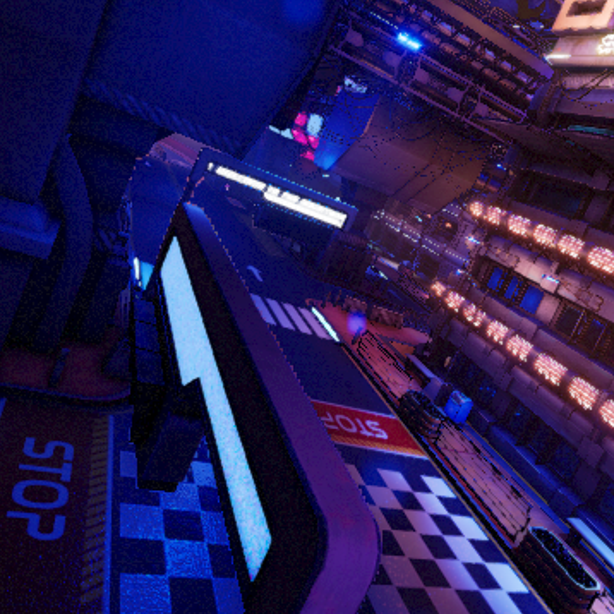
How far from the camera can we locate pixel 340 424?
20.5 meters

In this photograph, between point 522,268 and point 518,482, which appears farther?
point 522,268

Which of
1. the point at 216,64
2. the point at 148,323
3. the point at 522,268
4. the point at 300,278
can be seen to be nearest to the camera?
the point at 148,323

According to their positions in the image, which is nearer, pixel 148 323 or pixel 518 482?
pixel 148 323

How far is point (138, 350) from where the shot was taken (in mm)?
5013

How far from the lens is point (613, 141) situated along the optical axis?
55.1 feet

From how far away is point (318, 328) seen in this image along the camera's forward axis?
29.9 meters

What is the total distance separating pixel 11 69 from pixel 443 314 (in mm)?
22382

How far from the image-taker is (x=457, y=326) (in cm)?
2758

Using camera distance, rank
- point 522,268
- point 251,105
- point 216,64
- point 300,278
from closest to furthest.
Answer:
1. point 216,64
2. point 251,105
3. point 522,268
4. point 300,278

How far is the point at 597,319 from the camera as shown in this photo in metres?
21.2

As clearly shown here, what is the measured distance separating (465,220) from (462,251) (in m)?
3.27

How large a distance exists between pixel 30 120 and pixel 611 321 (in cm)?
1987

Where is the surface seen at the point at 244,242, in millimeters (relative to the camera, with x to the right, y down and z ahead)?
(-4679, -5158, 42054)

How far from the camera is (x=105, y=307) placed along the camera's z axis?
18.0 m

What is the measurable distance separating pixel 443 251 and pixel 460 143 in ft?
66.6

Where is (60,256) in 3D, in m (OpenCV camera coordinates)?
(-6.88, -1.54, 15.88)

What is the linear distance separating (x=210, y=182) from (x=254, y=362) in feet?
209

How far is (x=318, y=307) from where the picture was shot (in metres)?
32.8

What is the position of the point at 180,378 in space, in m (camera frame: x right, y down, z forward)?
(-0.96, 0.52, 4.45)

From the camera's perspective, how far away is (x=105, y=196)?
1744 centimetres

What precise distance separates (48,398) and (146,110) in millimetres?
8379

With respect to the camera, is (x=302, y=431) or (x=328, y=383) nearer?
(x=302, y=431)
